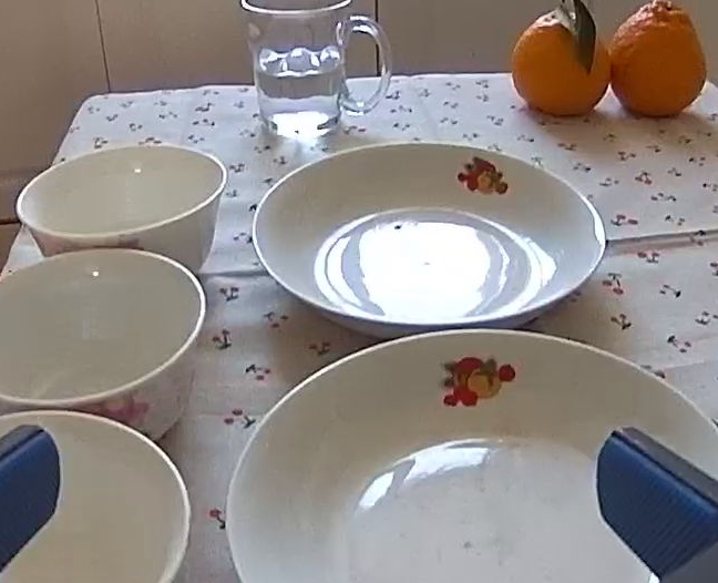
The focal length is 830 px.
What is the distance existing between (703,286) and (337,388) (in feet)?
0.743

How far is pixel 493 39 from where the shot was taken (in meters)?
1.351

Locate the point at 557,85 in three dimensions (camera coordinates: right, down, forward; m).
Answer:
(0.151, -0.153, 0.598)

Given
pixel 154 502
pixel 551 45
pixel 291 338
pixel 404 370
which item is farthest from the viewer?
pixel 551 45

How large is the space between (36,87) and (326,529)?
121.4cm

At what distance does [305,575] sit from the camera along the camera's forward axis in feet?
0.869

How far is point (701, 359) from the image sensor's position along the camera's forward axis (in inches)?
14.74

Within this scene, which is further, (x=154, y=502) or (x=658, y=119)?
(x=658, y=119)

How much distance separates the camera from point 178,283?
13.81 inches

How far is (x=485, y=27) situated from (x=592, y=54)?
2.632 ft

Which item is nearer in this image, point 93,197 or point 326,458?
point 326,458

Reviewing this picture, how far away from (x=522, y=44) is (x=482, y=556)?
44.1 centimetres

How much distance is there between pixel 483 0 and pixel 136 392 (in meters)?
1.180

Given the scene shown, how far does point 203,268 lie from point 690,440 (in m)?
0.271

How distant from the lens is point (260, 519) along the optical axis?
0.272 m

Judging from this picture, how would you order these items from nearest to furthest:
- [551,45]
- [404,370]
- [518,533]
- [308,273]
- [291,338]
[518,533], [404,370], [291,338], [308,273], [551,45]

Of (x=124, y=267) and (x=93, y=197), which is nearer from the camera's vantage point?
(x=124, y=267)

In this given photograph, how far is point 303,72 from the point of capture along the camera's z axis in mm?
567

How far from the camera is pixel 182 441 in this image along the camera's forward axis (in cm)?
33.8

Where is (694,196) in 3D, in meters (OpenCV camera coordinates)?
(0.223, -0.060, 0.516)

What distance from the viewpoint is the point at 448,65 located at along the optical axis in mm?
1366

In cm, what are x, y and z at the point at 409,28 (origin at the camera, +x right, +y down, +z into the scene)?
(8.5, -43.5, 132.2)

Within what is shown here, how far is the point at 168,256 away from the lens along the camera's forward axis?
39.5 cm
